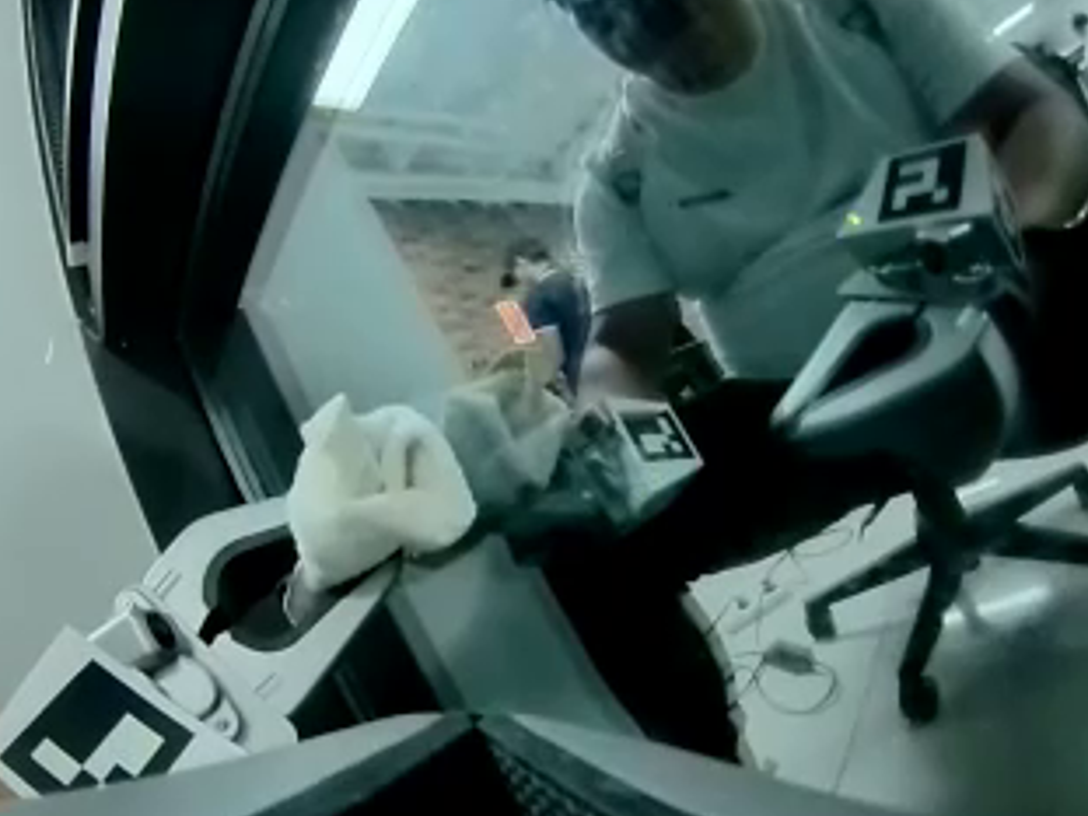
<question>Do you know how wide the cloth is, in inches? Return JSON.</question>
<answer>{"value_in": 3.1}</answer>
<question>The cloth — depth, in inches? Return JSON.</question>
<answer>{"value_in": 8.8}</answer>
